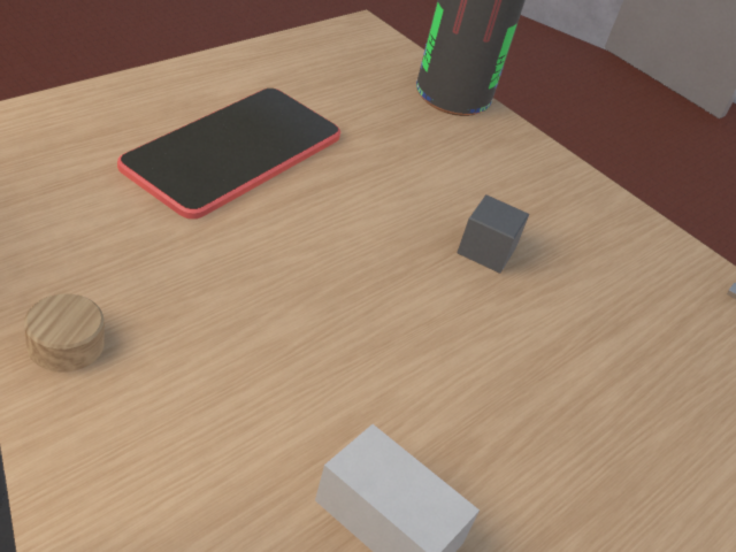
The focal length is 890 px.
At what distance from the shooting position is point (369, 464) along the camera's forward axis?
0.432 m

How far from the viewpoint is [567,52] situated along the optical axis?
2790 millimetres

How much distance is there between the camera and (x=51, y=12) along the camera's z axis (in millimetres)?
2383

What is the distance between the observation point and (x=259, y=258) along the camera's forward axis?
0.569 m

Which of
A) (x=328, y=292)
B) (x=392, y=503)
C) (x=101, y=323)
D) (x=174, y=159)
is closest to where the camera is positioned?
(x=392, y=503)

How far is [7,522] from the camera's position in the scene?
30.2 cm

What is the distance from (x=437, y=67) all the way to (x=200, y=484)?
1.345 feet

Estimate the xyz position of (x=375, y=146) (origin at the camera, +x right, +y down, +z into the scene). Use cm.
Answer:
(0.6, -9.9, 68.4)

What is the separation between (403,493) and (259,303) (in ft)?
0.549

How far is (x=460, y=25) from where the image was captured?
0.685 m

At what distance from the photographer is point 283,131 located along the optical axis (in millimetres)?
661

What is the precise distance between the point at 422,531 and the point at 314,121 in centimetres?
36.4

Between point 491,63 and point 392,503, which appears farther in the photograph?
point 491,63

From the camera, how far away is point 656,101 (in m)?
2.663

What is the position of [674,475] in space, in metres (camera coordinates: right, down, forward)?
(0.173, 0.113, 0.503)

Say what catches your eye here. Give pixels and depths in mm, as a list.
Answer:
- block (392, 498): 420 mm
- phone (228, 152): 630 mm
- cylinder (64, 332): 467 mm

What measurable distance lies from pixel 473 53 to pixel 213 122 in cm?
21.0

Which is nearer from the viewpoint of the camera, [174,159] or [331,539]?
[331,539]
